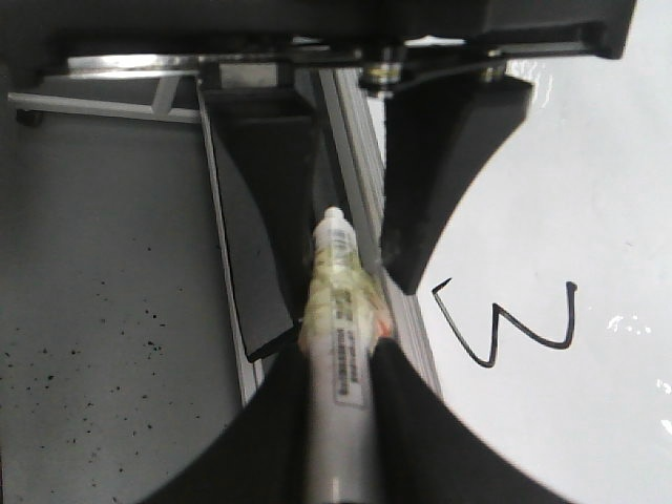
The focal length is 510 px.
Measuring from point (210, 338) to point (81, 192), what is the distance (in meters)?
0.403

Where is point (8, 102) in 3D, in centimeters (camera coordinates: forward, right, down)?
(103.0, -65.8, -27.5)

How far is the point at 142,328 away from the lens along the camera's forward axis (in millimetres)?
1029

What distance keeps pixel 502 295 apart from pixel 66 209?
99.6cm

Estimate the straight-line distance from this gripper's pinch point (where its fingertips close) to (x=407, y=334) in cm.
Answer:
21.2

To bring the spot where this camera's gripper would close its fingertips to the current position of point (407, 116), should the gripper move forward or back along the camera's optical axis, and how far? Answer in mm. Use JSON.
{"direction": "forward", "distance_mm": 26}

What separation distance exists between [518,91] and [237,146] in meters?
0.067

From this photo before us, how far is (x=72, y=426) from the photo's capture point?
2.999 feet

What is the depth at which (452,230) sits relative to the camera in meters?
0.322

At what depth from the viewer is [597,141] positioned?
291 mm

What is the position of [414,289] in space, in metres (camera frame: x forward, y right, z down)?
(0.163, 0.023, 0.015)

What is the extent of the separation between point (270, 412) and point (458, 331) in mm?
242

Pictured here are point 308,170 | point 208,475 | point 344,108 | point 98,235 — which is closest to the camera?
point 208,475

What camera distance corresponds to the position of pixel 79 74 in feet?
0.349

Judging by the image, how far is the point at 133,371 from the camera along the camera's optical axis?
0.992 m

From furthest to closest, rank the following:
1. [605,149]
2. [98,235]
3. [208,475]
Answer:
[98,235]
[605,149]
[208,475]

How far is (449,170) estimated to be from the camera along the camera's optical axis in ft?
0.442

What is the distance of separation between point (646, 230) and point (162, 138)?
43.63 inches

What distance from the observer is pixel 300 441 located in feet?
0.290

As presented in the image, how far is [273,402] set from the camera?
87 millimetres

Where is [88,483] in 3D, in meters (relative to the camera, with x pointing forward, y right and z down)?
(0.894, -0.434, 0.418)

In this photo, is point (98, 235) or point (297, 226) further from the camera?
point (98, 235)

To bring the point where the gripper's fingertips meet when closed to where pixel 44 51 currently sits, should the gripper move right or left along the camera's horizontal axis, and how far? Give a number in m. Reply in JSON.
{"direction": "left", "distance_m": 0.057}

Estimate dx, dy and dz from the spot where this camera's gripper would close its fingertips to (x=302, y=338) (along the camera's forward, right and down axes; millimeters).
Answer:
(4, -10, -9)

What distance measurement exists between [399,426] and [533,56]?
9.9 centimetres

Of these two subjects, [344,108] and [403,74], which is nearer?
[403,74]
